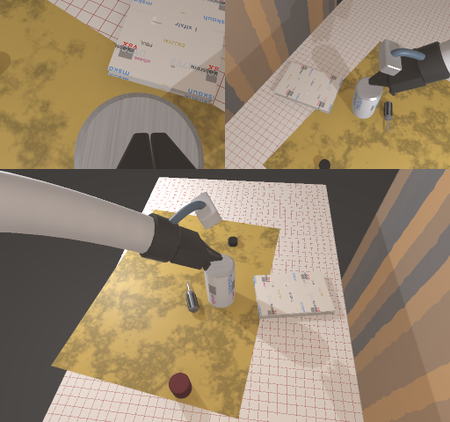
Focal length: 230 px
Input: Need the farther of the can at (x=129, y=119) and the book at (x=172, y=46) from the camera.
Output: the book
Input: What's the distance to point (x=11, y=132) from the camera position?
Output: about 0.239 m
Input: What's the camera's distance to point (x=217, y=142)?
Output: about 0.228 m
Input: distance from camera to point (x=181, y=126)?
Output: about 0.114 m
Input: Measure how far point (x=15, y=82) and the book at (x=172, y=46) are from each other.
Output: about 0.183 m
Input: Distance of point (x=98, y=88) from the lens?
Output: about 0.253 m
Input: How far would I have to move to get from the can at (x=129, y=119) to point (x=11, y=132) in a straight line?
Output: about 0.170 m
